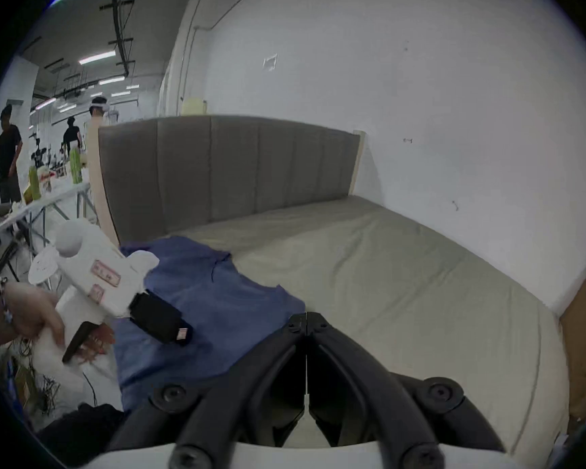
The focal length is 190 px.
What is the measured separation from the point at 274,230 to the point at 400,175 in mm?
730

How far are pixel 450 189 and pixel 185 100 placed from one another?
3.797 meters

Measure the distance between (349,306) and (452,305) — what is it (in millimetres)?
303

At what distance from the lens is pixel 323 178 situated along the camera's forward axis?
0.871 metres

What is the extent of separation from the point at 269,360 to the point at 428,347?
1.257ft

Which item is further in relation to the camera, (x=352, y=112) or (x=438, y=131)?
(x=352, y=112)

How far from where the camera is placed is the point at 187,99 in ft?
8.124

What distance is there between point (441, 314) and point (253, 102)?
224.0 centimetres

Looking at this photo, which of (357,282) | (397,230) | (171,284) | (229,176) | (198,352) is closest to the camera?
(198,352)

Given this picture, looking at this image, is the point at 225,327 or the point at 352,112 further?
the point at 352,112

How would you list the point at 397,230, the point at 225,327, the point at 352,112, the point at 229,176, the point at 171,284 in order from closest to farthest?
the point at 225,327, the point at 171,284, the point at 229,176, the point at 397,230, the point at 352,112

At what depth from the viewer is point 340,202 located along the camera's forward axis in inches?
37.67

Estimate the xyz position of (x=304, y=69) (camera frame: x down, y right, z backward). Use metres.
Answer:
(-1.257, 0.068, -1.108)

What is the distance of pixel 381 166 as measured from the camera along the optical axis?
93.8cm

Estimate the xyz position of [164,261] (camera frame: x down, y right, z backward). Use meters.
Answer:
(0.063, -0.314, -0.399)

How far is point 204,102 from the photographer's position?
276.0 cm

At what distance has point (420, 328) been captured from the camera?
0.314 m

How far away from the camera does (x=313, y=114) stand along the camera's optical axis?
1.188 metres

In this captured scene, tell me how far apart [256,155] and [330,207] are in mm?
410

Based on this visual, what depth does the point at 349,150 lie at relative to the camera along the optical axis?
3.020 feet

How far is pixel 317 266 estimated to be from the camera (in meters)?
0.478

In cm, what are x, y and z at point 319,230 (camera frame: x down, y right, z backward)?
(-1.5, 9.0, -64.9)

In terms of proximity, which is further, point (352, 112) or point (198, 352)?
point (352, 112)
